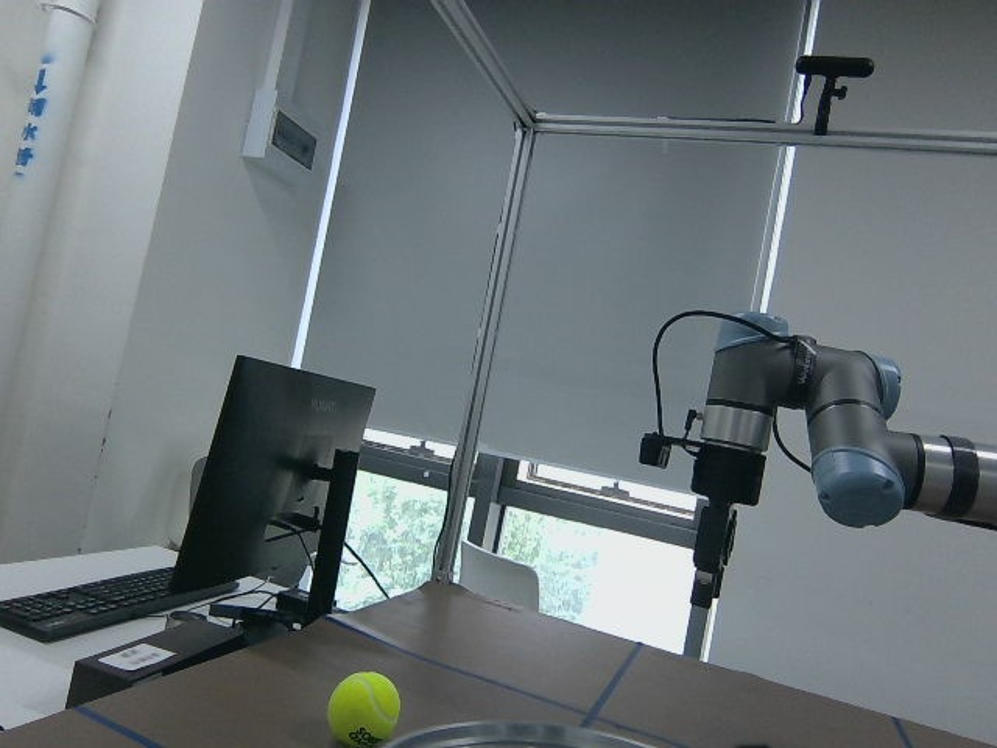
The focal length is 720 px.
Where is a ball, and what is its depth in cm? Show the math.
Pixel: (365, 702)
Opposite edges: (327, 709), (399, 709)
Size in pixels = 399 − 327 = 72 px
Physical size ≈ 6.7 cm
Depth = focal length × physical size / size in pixels = 720 × 6.7 / 72 = 67.0 cm
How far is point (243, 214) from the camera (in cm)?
251.7
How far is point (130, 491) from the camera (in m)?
2.22
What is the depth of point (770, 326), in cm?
84.2
